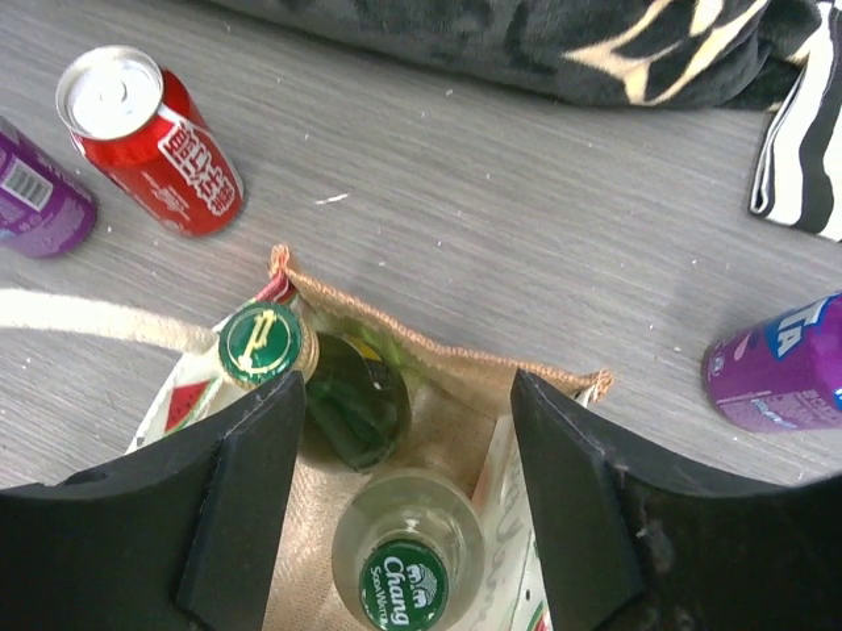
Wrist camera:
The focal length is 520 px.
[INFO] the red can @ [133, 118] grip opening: 6.0 cm
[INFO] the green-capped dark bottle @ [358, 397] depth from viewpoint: 19.5 cm
